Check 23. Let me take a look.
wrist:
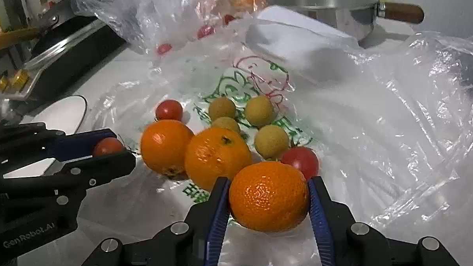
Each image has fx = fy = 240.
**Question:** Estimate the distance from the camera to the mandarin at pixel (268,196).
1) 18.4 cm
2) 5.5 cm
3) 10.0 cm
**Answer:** 3)

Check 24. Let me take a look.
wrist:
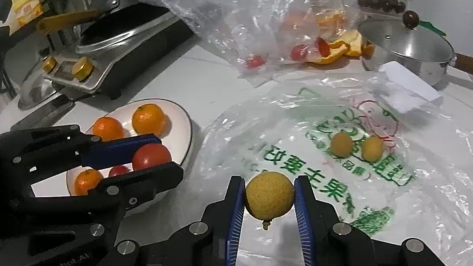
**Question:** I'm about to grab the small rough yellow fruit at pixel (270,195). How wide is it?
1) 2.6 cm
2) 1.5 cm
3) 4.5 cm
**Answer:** 1)

